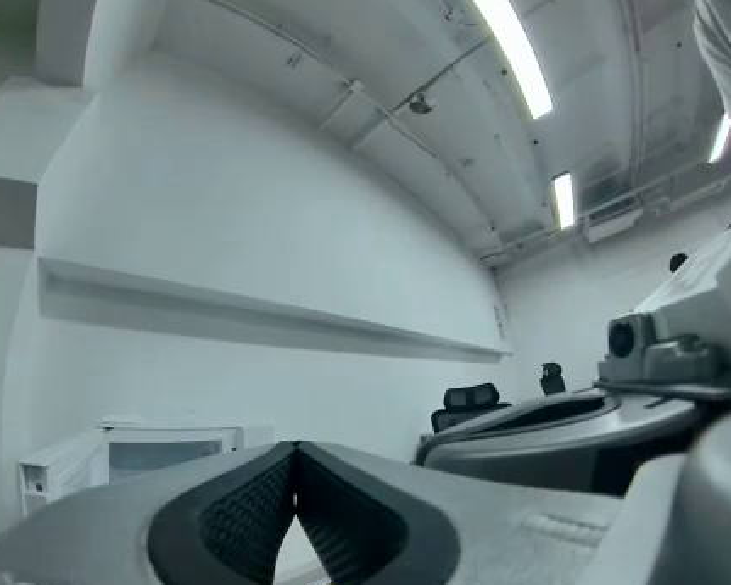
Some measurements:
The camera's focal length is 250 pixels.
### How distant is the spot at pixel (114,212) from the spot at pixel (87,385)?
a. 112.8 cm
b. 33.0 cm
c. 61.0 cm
c. 61.0 cm

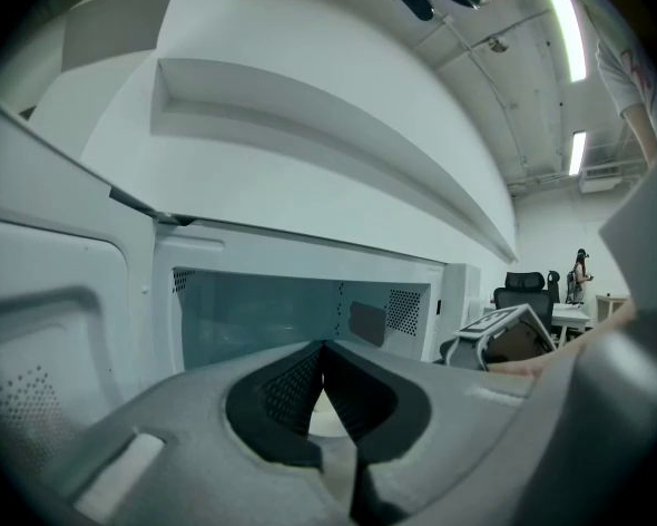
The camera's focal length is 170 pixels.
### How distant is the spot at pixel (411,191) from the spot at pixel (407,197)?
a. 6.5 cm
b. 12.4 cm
a. 6.5 cm

